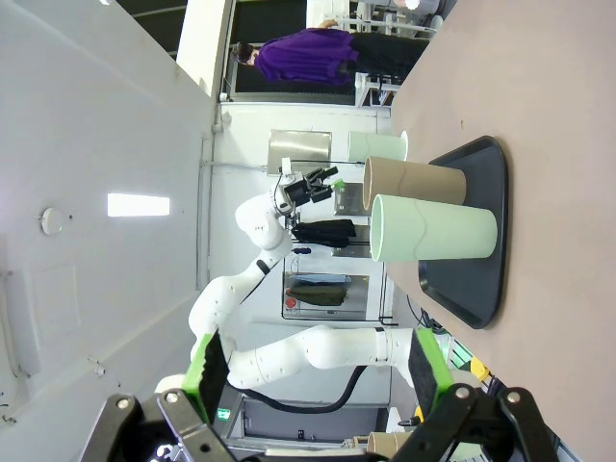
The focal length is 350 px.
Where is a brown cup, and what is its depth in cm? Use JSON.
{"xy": [388, 177], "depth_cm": 50.1}
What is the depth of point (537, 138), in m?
0.315
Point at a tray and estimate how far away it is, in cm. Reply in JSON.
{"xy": [467, 286], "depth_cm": 48.9}
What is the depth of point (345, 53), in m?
2.102
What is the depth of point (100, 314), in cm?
218.3
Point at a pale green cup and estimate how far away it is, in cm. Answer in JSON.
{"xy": [411, 230], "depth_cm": 40.1}
